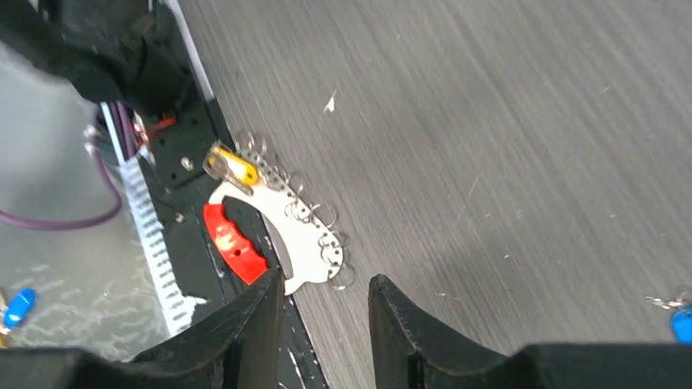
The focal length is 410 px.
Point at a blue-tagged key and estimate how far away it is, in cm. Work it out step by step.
Position in the image: (20, 305)
Edges: (4, 324), (33, 290)
Apparent size = sqrt((33 - 4)**2 + (324 - 290)**2) = 45 px
Real size ~ 4.8 cm
Distance from the camera = focal length * real size / apparent size = 410 * 4.8 / 45 = 43.7 cm
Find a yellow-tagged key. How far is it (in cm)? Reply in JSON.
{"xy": [244, 170], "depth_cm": 37.9}
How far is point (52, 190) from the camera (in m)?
0.45
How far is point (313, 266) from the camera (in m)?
0.36
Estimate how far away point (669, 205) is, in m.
0.28
